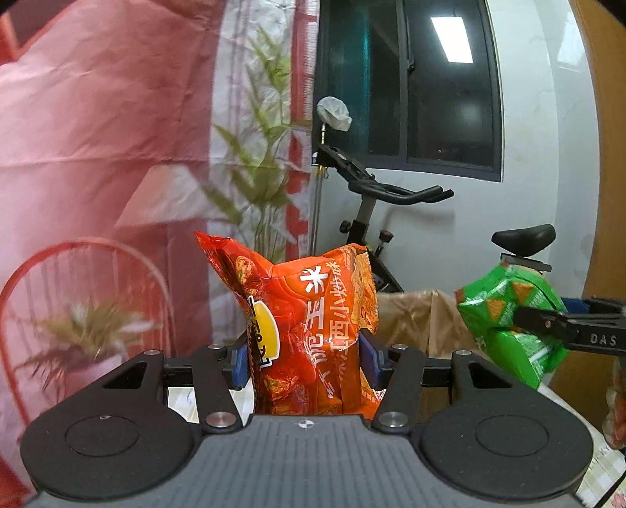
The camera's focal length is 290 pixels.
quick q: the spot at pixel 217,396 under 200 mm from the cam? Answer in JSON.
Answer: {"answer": true}
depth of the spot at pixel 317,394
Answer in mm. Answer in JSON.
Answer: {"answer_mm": 124}
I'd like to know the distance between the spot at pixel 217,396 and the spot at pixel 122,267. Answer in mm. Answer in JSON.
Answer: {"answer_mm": 520}
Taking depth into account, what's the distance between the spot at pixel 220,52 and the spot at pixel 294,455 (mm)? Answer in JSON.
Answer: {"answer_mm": 749}
